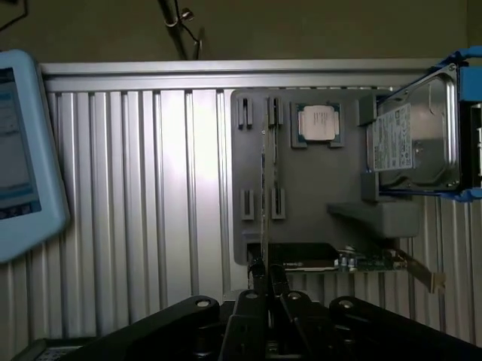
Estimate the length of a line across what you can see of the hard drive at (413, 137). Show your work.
Actual size ≈ 10.3 cm
Edges: (412, 84), (415, 192)
Size in the image = √((415 − 412)² + (192 − 84)²) = 108 px
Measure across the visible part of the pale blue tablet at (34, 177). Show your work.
Actual size ≈ 20.2 cm
Edges: (34, 62), (34, 245)
Size in the image = 245 − 62 = 183 px
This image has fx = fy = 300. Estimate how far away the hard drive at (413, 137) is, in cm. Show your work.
Depth = focal length × actual size ÷ size in the image = 300 × 10.3 ÷ 108 = 28.6 cm
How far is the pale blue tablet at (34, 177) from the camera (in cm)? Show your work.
Depth = focal length × actual size ÷ size in the image = 300 × 20.2 ÷ 183 = 33.1 cm
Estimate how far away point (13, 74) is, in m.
0.32
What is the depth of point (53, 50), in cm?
119.7
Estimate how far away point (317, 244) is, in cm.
33.3
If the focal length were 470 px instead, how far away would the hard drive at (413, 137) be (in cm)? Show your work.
Depth = focal length × actual size ÷ size in the image = 470 × 10.3 ÷ 108 = 44.8 cm
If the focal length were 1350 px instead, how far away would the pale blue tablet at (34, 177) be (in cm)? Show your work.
Depth = focal length × actual size ÷ size in the image = 1350 × 20.2 ÷ 183 = 149.0 cm
